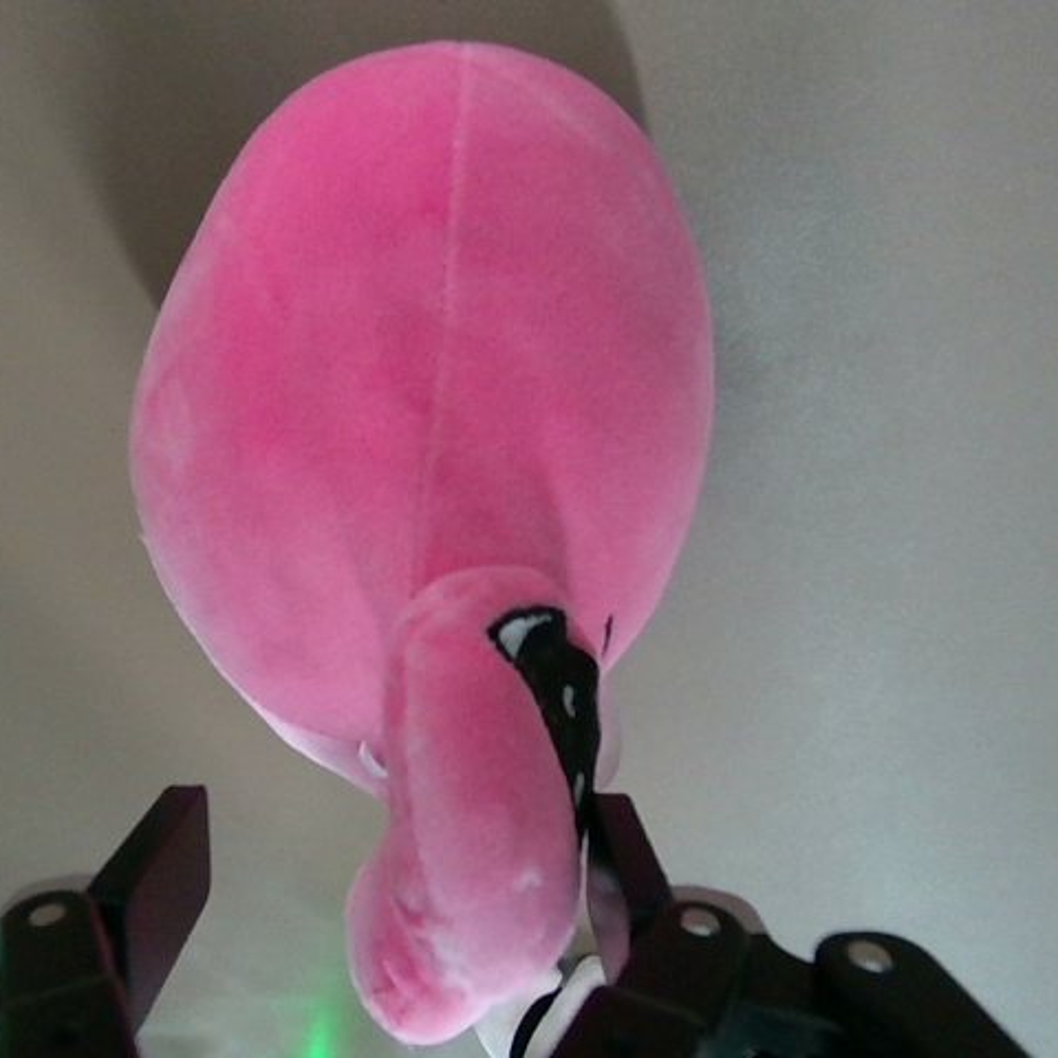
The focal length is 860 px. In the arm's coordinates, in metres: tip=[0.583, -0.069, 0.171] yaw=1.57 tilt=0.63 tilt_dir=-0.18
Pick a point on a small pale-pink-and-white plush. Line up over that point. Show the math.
Small pale-pink-and-white plush: at (426, 395)
Where the gripper would land: (396, 861)
Error right in the picture: about 0.003 m
Error up in the picture: about 0.077 m
Picture right, in the arm's axes = (cos(yaw), sin(yaw)) = (cos(1.57), sin(1.57)) = (0.001, 1.000)
Picture up, in the arm's axes = (-sin(yaw), cos(yaw)) = (-1.000, 0.001)
Move = error right * picture right + error up * picture up = 0.003 * (0.001, 1.000) + 0.077 * (-1.000, 0.001) = (-0.077, 0.003) m
Goal = tip + move = (0.583, -0.069) + (-0.077, 0.003) = (0.506, -0.066) m
Length of the move = sqrt((-0.077)^2 + 0.003^2) = 0.077 m
Lined up before the move (within 0.02 m)? 0.077 >= 0.02, so no
